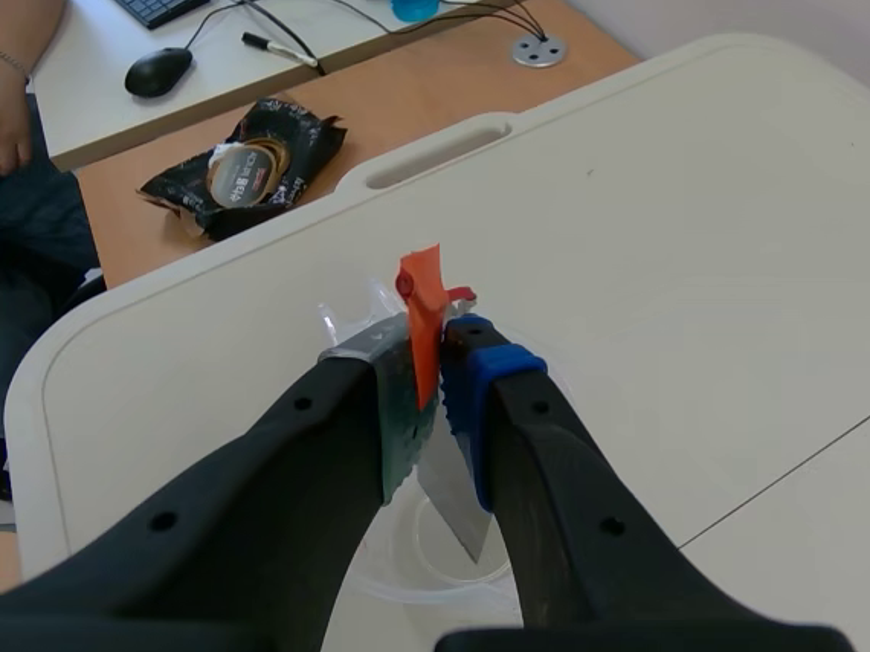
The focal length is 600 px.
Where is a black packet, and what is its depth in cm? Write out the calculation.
Position in the image: (280, 132)
Opposite edges: (184, 220), (322, 120)
Span in pixels = sqrt((322 - 184)**2 + (220 - 120)**2) = 170 px
Physical span ~ 18.9 cm
Depth = focal length * physical span / span in pixels = 600 * 18.9 / 170 = 66.7 cm
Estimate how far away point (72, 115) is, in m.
0.764
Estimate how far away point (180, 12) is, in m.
0.882
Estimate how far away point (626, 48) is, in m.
0.801
